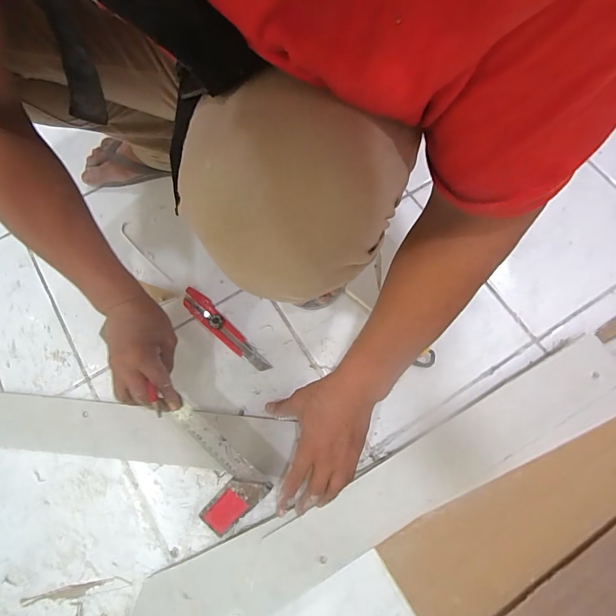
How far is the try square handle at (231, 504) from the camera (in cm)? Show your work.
Opposite edges: (216, 534), (269, 483)
True size across the line of sight ≈ 9.1 cm
Apparent size = √((269 - 216)² + (534 - 483)²) = 74 px
Focal length ≈ 370 px
Depth = focal length · true size / apparent size = 370 · 9.1 / 74 = 45.5 cm
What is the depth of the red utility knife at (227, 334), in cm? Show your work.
Opposite edges: (185, 290), (265, 370)
True size across the line of sight ≈ 16.9 cm
Apparent size = √((265 - 185)² + (370 - 290)²) = 113 px
Depth = focal length · true size / apparent size = 370 · 16.9 / 113 = 55.3 cm
